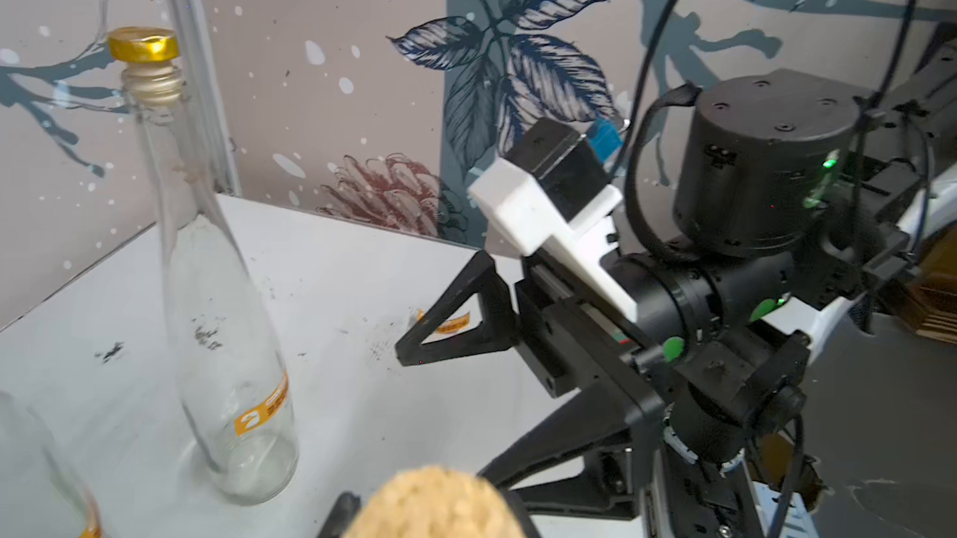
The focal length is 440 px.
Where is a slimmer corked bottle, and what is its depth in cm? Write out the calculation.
Position in the image: (229, 364)
Edges: (132, 27), (264, 499)
Apparent span = sqrt((264 - 132)^2 + (499 - 27)^2) = 490 px
Physical span: about 33.4 cm
Depth = focal length * physical span / apparent span = 440 * 33.4 / 490 = 30.0 cm
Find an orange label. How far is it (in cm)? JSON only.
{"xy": [251, 419], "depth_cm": 31.4}
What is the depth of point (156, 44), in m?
0.20
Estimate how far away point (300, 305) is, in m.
0.57
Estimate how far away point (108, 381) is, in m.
0.47
